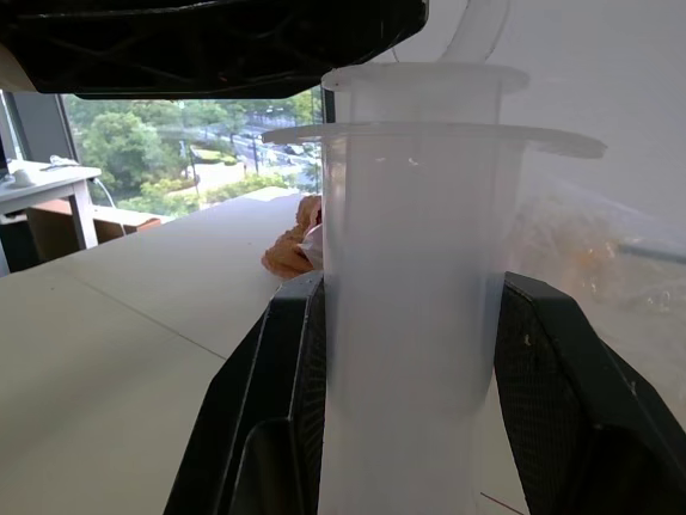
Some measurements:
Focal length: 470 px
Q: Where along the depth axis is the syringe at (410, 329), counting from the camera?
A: About 8.6 cm.
